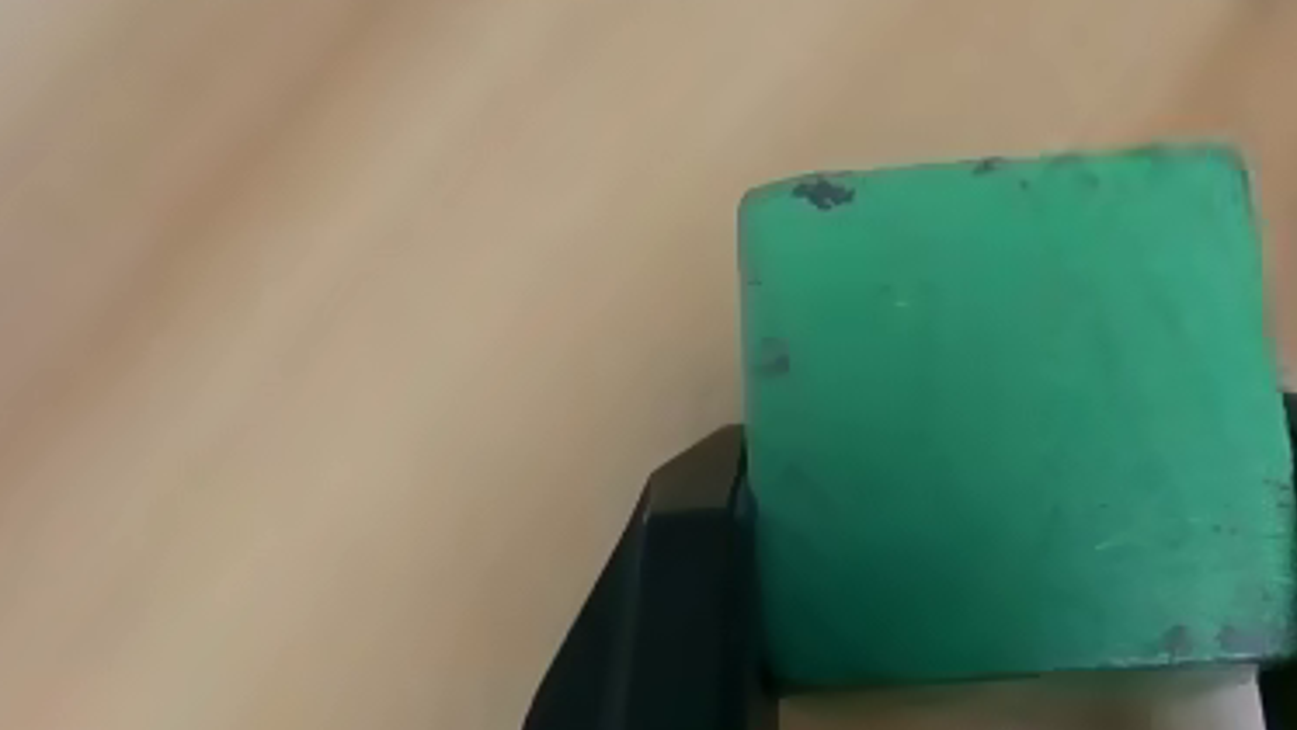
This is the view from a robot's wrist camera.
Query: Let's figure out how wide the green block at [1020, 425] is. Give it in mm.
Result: 39 millimeters
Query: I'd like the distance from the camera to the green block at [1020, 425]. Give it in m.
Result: 0.103 meters
